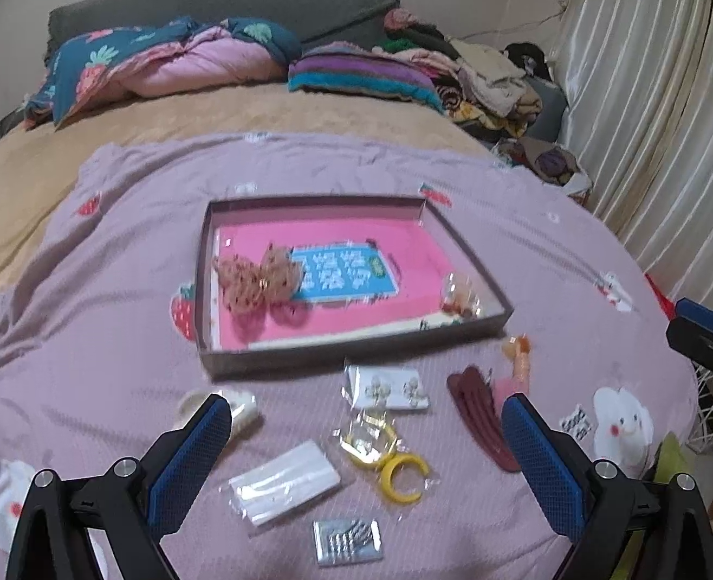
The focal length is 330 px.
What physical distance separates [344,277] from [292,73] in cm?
102.5

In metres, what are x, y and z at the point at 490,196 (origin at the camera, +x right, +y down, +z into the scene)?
(0.259, -0.184, 0.596)

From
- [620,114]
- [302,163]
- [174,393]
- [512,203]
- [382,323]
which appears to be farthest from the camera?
[620,114]

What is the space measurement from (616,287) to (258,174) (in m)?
0.642

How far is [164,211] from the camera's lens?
378 mm

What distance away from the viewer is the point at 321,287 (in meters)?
0.342

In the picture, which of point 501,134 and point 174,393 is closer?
point 174,393

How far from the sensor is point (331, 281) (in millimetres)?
351

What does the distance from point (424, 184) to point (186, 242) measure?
0.411m

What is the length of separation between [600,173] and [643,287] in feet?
4.345

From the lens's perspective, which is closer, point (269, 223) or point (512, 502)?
point (512, 502)

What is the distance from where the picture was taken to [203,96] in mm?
910

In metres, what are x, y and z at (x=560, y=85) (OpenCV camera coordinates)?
(1.229, -1.274, 1.472)

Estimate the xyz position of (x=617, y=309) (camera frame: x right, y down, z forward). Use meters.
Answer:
(0.433, 0.026, 0.429)

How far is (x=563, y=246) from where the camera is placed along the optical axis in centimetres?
50.8

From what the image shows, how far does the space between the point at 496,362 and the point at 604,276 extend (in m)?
0.360

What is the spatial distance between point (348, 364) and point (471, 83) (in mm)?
1794

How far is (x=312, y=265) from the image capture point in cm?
36.3

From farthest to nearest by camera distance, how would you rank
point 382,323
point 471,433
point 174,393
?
point 382,323 > point 471,433 > point 174,393

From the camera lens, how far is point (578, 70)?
1.290 m

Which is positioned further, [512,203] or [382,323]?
[512,203]

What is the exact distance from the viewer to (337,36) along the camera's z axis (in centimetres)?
154.5

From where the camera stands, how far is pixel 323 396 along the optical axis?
253 millimetres
